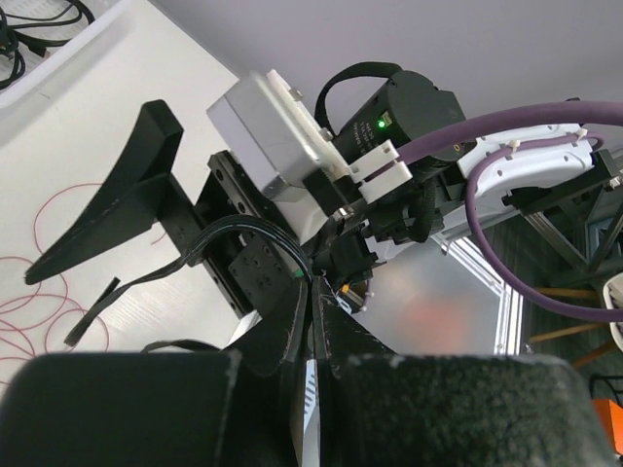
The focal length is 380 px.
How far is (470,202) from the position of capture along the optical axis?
0.310 m

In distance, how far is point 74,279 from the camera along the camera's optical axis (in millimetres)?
478

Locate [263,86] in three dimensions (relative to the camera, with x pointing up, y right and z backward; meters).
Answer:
(0.052, -0.017, -0.130)

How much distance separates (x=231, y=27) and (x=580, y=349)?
10.026 ft

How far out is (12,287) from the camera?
441 mm

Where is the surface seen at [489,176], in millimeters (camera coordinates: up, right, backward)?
(56, 157, -339)

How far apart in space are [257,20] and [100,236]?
0.648 m

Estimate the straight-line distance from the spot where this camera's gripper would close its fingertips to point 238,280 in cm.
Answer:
8.7

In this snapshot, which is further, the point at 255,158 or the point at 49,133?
the point at 49,133

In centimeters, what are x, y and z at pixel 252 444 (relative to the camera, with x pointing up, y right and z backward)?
(-2.9, -0.9, -5.4)

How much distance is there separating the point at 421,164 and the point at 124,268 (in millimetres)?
446

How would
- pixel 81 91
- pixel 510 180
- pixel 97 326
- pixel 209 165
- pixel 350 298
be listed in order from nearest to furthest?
1. pixel 209 165
2. pixel 510 180
3. pixel 97 326
4. pixel 81 91
5. pixel 350 298

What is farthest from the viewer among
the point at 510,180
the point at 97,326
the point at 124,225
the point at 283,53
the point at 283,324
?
the point at 283,53

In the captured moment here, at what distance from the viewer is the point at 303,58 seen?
0.739m

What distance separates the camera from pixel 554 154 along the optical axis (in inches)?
14.41

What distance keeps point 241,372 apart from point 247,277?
18.0cm

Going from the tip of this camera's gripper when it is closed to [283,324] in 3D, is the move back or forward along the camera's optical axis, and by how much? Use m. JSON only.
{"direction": "back", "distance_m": 0.055}

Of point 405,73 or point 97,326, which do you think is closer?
point 405,73

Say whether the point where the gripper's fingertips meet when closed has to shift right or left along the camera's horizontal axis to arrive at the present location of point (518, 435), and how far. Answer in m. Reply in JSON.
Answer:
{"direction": "right", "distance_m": 0.017}

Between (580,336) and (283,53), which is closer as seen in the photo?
(283,53)

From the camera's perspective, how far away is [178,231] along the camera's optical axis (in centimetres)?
23.8

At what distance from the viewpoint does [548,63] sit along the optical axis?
0.597m

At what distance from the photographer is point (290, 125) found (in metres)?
0.130

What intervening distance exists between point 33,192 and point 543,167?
59.4cm

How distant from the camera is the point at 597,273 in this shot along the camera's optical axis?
2.517 m

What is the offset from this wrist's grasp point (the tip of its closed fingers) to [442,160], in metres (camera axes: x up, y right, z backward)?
(0.060, 0.071, -0.056)

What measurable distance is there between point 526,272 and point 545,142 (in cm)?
256.9
